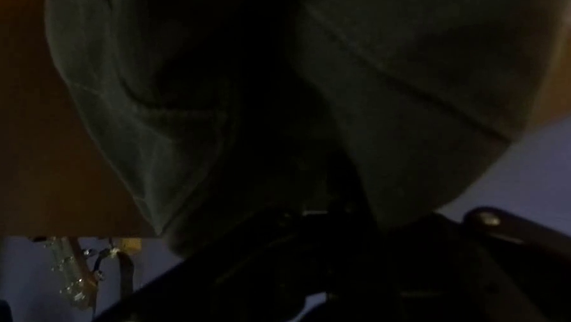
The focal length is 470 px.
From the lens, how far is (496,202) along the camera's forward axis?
376 millimetres

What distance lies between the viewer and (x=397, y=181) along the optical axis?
0.101 metres

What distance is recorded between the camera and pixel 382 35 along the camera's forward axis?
0.083 metres

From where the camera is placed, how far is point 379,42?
3.29 inches

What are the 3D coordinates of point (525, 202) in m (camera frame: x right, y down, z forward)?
(0.180, 0.031, 0.361)

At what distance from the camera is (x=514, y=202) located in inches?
14.44

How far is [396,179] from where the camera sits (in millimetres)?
101

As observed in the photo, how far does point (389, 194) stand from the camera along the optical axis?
0.345 ft

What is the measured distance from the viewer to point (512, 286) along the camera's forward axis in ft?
0.306

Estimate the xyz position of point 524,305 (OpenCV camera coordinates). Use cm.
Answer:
(4.2, 2.6, 8.6)

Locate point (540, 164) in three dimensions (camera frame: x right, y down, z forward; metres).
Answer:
(0.189, 0.002, 0.356)

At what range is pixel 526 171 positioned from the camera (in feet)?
1.190
